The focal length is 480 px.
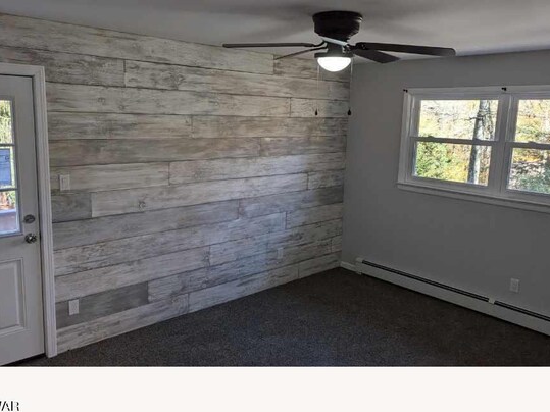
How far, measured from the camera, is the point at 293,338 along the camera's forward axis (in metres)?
3.75

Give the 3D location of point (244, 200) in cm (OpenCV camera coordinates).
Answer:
(-28, -5, 434)

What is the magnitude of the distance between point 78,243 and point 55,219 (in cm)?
24

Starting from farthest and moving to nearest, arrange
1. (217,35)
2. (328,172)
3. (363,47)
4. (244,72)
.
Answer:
(328,172) > (244,72) > (217,35) > (363,47)

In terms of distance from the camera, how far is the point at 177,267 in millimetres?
3947

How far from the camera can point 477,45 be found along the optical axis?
3605 mm

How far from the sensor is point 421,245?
15.5ft

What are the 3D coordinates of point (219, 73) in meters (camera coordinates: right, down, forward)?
(-0.45, -1.08, 3.92)

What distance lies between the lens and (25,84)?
294 cm

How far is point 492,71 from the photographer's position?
160 inches

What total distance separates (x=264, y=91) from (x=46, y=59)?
189cm

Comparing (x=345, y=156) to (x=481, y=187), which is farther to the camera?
(x=345, y=156)

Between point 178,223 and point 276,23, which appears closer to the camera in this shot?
point 276,23

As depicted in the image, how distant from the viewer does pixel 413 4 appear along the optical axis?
7.86ft

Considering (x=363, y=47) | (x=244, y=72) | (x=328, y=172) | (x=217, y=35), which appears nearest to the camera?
(x=363, y=47)

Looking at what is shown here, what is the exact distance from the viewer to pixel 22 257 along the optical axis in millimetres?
3099

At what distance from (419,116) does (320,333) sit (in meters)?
2.32

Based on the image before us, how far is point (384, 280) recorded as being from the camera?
5046 millimetres

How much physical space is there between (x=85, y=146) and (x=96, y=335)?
140 centimetres

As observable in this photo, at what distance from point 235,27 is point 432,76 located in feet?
7.22

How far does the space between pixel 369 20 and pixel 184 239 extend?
7.19 feet

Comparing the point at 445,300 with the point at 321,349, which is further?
the point at 445,300

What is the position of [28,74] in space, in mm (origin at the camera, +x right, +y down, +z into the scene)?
(-1527, -811, 2925)
